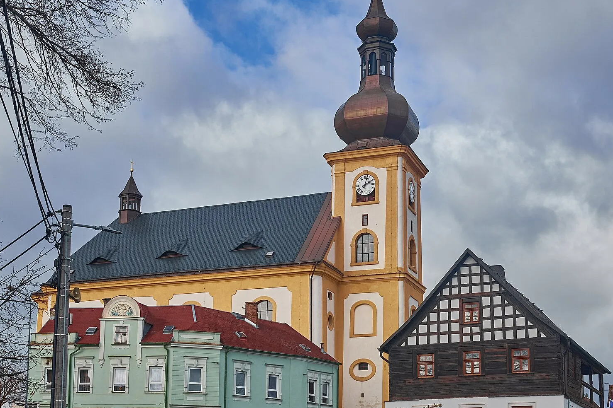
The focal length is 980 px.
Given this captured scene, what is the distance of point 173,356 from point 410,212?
19289mm

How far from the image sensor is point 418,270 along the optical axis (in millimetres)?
55133

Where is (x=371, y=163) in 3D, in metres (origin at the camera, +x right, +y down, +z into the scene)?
(3.62, -2.27, 54.66)

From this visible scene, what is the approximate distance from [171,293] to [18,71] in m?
44.4

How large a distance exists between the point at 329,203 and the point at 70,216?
123 ft

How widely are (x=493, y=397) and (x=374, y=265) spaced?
16.0 meters

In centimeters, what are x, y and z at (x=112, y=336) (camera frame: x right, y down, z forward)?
(-829, 569, 4198)

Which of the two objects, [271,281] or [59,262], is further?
[271,281]

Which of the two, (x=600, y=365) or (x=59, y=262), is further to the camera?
(x=600, y=365)

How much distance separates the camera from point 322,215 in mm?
55554

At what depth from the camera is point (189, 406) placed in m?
40.2

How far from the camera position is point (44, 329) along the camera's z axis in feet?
151

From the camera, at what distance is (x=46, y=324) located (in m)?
46.7

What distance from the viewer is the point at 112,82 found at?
12143 millimetres

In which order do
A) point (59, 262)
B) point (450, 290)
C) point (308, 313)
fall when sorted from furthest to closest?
point (308, 313)
point (450, 290)
point (59, 262)

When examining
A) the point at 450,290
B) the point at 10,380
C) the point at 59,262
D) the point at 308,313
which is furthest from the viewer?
the point at 308,313

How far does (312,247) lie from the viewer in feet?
173

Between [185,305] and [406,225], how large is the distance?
49.7 ft

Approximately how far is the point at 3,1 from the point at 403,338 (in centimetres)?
3184

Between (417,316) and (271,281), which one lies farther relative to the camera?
(271,281)

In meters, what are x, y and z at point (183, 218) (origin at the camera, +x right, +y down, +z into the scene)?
(-7.66, 0.88, 61.09)

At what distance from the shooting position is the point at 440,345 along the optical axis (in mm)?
39919

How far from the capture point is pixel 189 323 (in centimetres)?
4251
